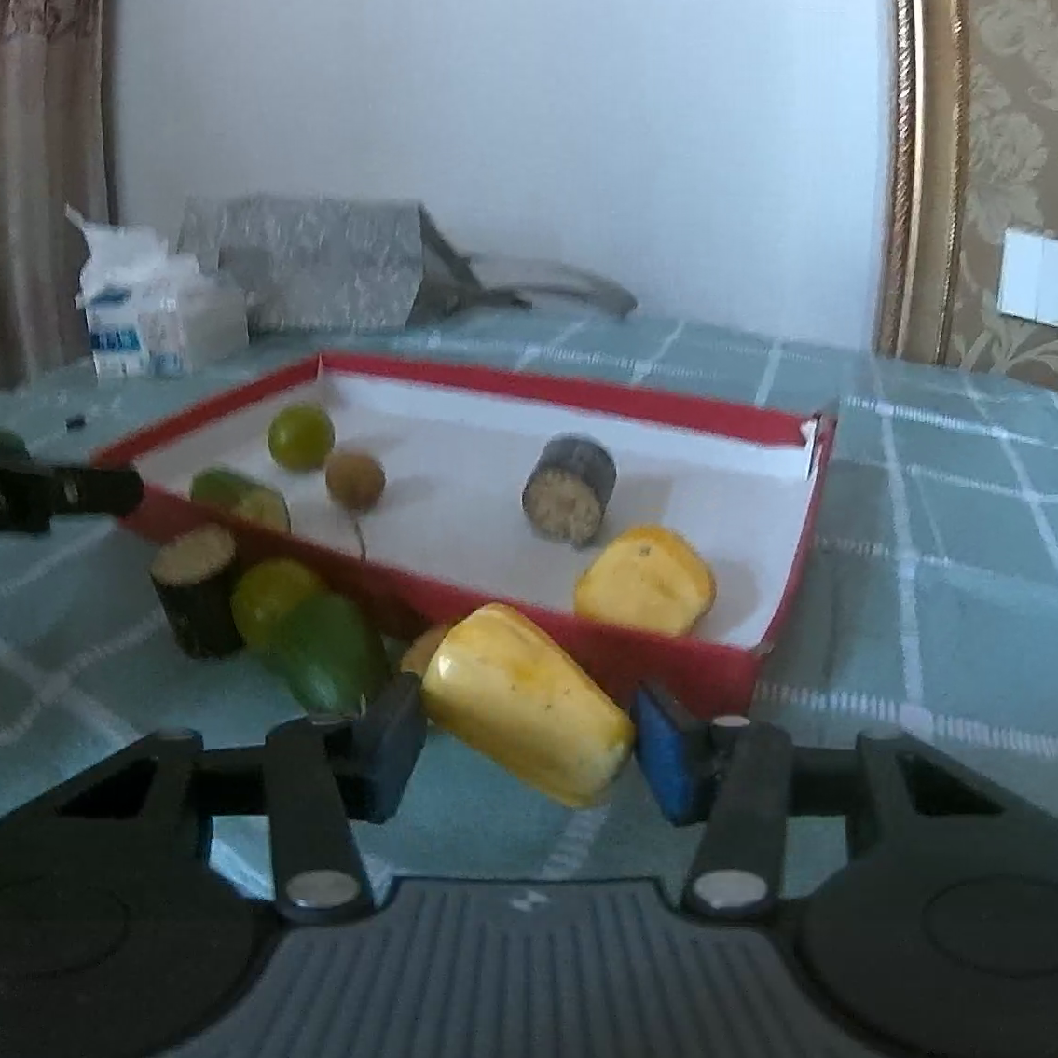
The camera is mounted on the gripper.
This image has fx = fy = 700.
Question: check: width of the brown fruit at <352, 474> < 4 centimetres? Return a boolean.
Answer: True

Question: Can you measure the green checked cloth at <1000, 596> to the tray at <735, 478> in centimeters? A rough figure will do. Leave out the unit.
Answer: 14

Question: Give me the range from the camera to the green checked cloth at <1000, 596>. Use centimeters. A rough figure will do. Leave out the unit.
Answer: 25

